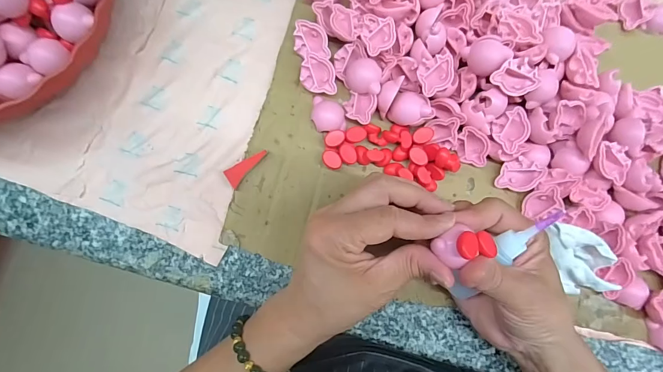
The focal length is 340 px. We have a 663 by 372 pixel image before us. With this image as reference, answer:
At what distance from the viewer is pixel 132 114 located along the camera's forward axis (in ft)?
0.953

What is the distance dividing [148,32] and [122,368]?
4.550ft

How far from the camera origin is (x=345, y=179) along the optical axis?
0.291 m

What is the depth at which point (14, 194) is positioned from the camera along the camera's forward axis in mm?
279

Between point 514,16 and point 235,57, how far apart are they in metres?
0.235

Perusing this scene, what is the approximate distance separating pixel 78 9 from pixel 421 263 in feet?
0.992

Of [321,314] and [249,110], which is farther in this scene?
[249,110]

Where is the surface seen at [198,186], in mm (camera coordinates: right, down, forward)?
(-110, 0, 285)

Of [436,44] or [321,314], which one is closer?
[321,314]

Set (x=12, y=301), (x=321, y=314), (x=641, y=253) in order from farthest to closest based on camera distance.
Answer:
(x=12, y=301) > (x=641, y=253) > (x=321, y=314)

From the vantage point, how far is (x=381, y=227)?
0.204 meters

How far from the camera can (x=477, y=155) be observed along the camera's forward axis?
29.1 cm

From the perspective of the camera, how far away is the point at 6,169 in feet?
0.913

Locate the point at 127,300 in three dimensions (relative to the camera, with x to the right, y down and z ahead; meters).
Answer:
(-0.760, 0.425, 1.277)

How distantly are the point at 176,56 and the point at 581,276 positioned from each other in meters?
0.384

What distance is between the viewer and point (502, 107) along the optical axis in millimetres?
282

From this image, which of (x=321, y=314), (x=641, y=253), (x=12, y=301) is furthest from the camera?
(x=12, y=301)

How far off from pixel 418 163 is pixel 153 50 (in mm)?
248

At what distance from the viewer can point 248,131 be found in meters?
0.294

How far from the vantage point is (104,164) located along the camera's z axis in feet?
0.925

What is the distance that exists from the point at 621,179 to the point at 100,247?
423 mm

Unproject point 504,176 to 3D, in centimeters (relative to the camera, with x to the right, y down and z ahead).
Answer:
(14.7, -0.8, 29.2)

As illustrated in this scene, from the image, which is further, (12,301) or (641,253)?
(12,301)
